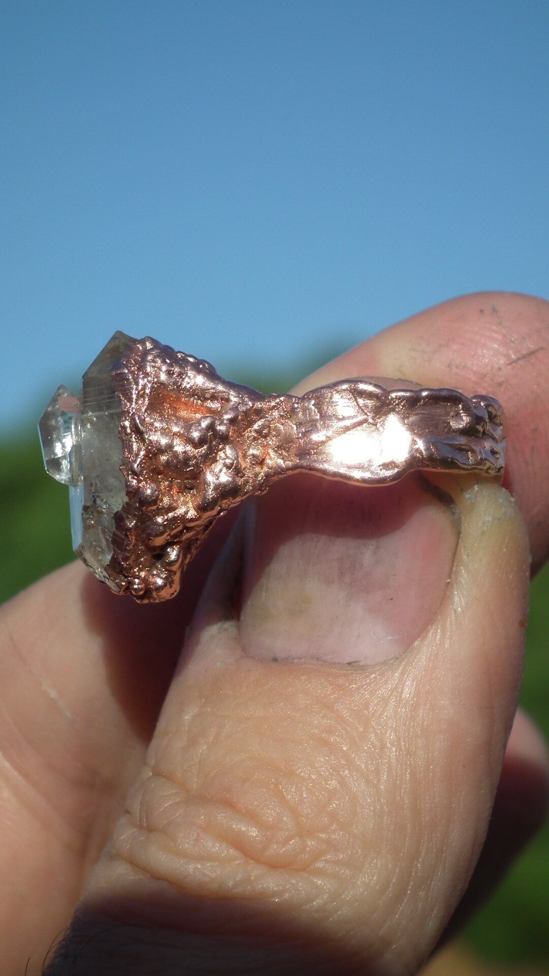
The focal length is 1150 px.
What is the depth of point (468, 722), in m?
0.075
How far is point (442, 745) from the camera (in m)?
0.074
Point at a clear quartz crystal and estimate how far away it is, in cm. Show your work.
Pixel: (89, 455)
Edge pixels: (104, 582), (114, 334)
Size in pixels = √((114 - 104)² + (582 - 334)²) = 248 px
Actual size ≈ 1.8 cm
Depth = focal length · actual size / size in pixels = 1150 · 1.8 / 248 = 8.3 cm
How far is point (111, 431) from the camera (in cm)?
8.1
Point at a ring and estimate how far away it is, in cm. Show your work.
Pixel: (226, 449)
Edge pixels: (51, 473), (500, 418)
Size in pixels = √((500 - 51)² + (473 - 418)²) = 452 px
Actual size ≈ 3.2 cm
Depth = focal length · actual size / size in pixels = 1150 · 3.2 / 452 = 8.1 cm
